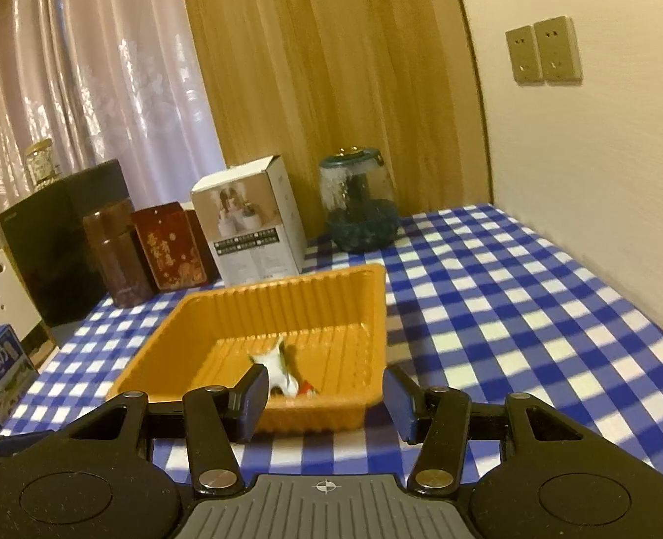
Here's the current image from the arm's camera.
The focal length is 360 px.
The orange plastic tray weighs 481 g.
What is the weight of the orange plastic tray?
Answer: 481 g
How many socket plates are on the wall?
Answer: Two
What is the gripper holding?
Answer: Nothing
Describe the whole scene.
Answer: A table with a blue and white checked cloth has an orange plastic tray on it, with a small white, green and red item inside. Behind the tray are some boxes, a brown container and a clear jar with a dark lid. A wood panel, a pale curtain and a light-coloured wall are in the background.
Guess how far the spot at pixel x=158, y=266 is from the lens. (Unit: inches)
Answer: 25
